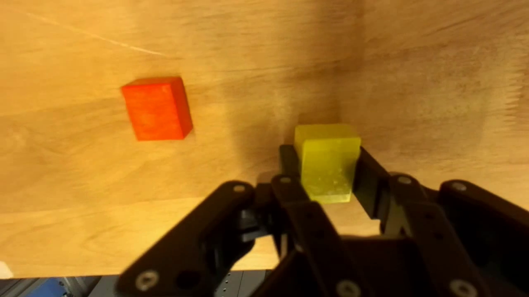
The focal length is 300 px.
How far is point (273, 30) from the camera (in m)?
0.162
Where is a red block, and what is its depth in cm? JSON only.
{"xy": [155, 95], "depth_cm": 16.1}
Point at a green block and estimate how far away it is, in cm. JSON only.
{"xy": [325, 142], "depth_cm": 15.0}
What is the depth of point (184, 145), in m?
0.199
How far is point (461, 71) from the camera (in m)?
0.159
